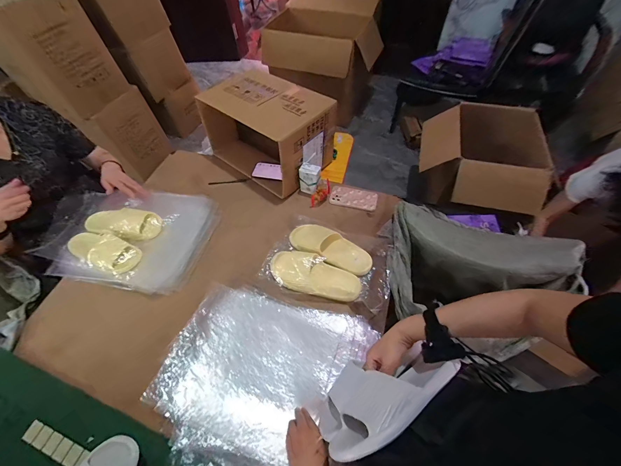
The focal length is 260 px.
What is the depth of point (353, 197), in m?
0.920
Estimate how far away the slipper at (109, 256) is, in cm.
80.8
